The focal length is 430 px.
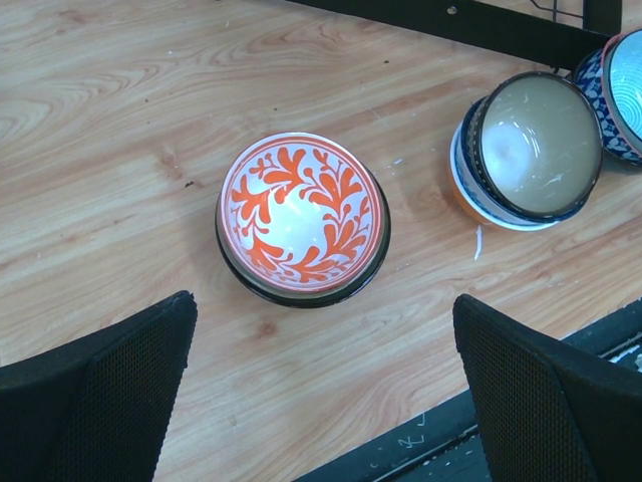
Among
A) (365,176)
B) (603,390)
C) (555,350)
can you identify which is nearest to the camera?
(603,390)

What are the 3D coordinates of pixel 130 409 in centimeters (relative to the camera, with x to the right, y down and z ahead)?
(-4.5, 4.0, 10.1)

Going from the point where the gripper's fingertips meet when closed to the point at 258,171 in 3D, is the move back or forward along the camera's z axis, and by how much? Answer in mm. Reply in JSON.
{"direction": "forward", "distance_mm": 173}

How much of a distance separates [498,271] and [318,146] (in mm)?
206

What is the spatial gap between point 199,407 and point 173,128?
245 mm

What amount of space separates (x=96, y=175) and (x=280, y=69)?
197 millimetres

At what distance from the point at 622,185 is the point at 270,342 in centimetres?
38.4

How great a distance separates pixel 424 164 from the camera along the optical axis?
417 mm

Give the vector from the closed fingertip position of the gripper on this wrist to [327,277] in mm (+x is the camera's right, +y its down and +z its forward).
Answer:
(4, 6, 158)

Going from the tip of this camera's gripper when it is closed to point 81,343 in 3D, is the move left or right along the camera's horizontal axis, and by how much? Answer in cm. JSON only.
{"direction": "left", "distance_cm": 5.3}

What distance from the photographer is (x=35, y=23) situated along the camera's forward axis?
1.343ft

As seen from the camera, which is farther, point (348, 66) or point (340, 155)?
point (348, 66)

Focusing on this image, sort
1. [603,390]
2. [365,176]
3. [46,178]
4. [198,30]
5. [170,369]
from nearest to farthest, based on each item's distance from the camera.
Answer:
[603,390] < [170,369] < [365,176] < [46,178] < [198,30]

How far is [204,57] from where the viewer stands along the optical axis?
420mm

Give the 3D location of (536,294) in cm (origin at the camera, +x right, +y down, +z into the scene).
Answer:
(19.8, 4.9, 39.5)

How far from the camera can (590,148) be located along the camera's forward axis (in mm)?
344

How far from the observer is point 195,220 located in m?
0.379

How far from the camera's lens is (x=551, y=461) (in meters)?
0.084

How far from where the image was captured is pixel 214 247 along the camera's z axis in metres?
0.374

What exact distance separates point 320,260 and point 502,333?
230 mm

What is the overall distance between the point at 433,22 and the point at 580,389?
430mm

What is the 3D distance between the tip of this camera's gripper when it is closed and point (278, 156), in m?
0.194

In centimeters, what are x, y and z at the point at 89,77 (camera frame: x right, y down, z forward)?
(-21.5, -15.1, 40.2)

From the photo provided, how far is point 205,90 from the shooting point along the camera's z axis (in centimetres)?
41.1

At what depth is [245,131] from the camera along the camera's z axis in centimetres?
40.5

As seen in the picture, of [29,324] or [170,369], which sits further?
[29,324]

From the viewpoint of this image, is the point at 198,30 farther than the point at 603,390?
Yes
